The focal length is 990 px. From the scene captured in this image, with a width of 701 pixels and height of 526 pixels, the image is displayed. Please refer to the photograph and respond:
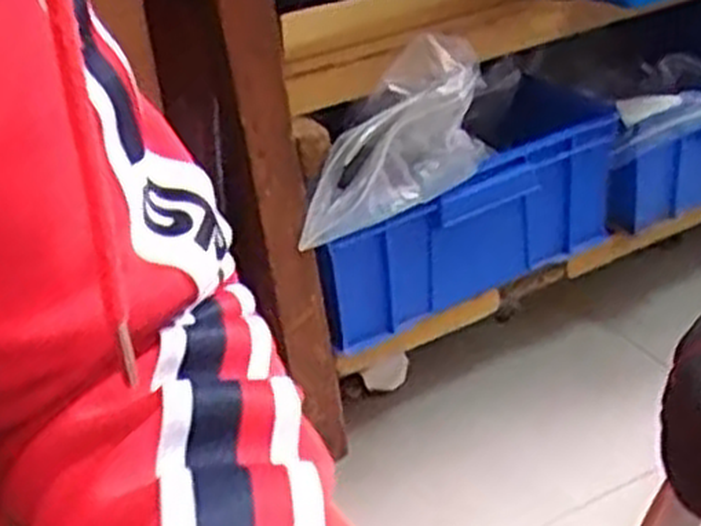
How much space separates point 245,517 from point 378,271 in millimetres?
641

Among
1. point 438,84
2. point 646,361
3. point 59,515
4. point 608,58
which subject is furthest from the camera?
point 608,58

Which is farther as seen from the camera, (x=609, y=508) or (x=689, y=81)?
(x=689, y=81)

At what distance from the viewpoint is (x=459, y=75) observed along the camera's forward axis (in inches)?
32.29

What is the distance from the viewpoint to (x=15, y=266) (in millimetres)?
258

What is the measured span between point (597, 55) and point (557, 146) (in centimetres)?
32.5

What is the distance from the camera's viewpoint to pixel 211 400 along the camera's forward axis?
272mm

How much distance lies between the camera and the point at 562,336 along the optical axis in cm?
112.4

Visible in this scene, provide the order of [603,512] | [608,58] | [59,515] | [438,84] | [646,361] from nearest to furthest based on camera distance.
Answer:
[59,515]
[438,84]
[603,512]
[646,361]
[608,58]

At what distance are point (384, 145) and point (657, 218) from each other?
366 millimetres

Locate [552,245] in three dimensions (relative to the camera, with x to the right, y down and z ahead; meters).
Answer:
(0.203, -0.017, 0.990)

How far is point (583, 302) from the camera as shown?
1.090 meters

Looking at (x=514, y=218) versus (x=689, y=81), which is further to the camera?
(x=689, y=81)

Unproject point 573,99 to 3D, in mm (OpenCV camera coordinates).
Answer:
(222, -163, 983)

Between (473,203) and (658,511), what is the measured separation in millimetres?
551

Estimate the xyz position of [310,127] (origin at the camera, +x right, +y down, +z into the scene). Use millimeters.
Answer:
(-32, -108, 782)

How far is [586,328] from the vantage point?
3.601 ft

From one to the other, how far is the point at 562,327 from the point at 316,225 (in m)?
0.436

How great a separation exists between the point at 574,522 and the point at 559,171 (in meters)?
0.341

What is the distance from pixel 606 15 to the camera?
2.912ft

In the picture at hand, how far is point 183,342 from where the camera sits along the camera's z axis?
291mm

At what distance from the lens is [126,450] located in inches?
10.11

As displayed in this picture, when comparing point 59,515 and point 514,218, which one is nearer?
point 59,515
